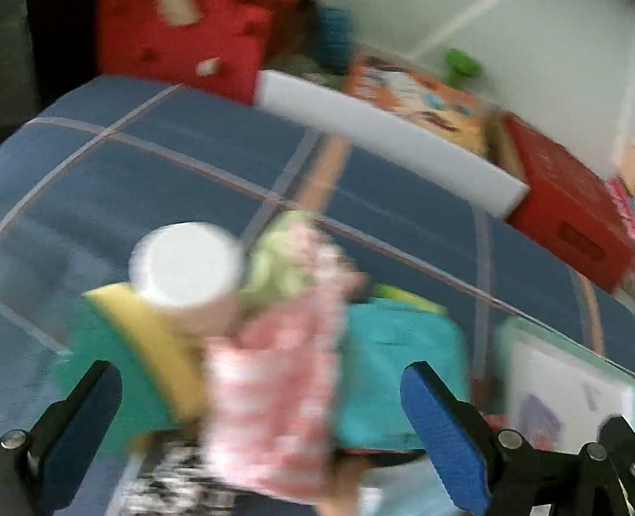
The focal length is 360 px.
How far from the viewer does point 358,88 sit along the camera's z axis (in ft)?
1.69

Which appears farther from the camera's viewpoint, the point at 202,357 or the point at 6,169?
the point at 6,169

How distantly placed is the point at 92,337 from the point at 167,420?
0.180ft

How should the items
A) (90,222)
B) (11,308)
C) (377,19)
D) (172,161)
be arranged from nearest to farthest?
(11,308) → (90,222) → (172,161) → (377,19)

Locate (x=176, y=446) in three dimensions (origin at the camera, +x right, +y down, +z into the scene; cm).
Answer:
(-7.6, 10.8, 17.1)

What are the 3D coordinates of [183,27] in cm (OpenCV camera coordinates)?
(-18.1, -34.4, 41.8)

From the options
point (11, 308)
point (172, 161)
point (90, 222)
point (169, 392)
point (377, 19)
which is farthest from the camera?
point (377, 19)

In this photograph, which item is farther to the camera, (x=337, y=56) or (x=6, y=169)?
(x=337, y=56)

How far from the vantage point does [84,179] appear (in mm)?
283

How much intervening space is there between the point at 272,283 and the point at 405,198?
206 mm

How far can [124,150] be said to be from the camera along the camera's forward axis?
321mm

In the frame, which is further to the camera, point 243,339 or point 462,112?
point 462,112

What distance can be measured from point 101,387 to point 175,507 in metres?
0.12

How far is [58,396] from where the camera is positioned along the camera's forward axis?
0.601 feet

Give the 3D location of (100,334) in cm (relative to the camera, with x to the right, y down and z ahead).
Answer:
(-9.9, 3.6, 14.0)

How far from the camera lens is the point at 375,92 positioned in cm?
51.9

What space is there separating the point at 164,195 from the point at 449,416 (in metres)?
0.30

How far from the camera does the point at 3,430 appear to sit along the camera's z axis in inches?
5.90

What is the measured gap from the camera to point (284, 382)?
15.2cm

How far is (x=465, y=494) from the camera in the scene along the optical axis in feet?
0.22

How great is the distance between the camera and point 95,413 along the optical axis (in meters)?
0.08

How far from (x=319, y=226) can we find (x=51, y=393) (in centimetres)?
26.9
